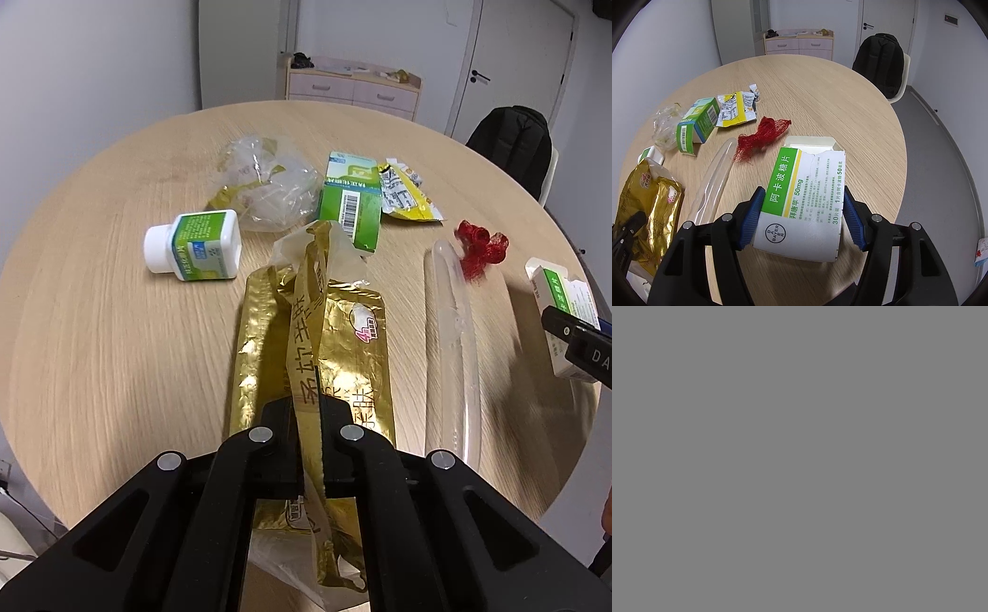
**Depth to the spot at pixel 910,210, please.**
77.7 centimetres

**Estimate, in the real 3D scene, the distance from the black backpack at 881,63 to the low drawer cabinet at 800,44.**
104.6 centimetres

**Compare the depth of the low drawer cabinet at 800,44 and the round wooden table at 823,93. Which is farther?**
the low drawer cabinet

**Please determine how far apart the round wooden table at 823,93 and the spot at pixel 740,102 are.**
16.4 centimetres

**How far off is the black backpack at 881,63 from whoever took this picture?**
66.4 centimetres

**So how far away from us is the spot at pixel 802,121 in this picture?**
22.5 centimetres

